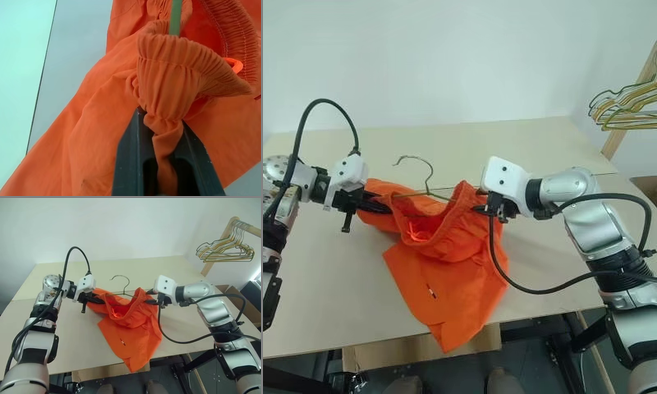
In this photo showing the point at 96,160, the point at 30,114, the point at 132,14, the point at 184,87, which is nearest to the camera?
the point at 184,87

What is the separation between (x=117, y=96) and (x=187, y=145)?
59 millimetres

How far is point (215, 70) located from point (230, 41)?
7.1cm

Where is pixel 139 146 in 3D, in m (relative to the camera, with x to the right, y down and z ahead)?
(0.003, 0.017, 0.062)

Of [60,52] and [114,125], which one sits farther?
[60,52]

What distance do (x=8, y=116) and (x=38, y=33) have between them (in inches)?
7.32

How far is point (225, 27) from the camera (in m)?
0.115

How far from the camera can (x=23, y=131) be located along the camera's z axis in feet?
0.891

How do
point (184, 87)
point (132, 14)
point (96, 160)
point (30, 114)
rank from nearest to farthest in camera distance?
point (184, 87)
point (96, 160)
point (132, 14)
point (30, 114)

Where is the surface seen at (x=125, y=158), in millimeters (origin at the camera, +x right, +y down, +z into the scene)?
(-2, 21, 61)

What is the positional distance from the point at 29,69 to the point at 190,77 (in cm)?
34.4

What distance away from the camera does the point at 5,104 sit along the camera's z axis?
0.307m

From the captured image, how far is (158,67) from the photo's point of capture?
6.1 cm

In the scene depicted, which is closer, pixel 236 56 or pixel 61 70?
pixel 236 56

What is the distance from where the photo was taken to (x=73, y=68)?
0.988ft

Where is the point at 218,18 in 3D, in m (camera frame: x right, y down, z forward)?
(0.058, -0.052, 0.114)

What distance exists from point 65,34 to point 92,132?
304 millimetres

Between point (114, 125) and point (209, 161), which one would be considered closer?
point (209, 161)

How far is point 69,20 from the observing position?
14.44 inches

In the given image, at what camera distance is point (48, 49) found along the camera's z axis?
343 mm

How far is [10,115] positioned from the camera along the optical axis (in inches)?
11.55

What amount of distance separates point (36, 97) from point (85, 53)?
109 mm

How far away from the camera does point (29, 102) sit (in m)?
0.294
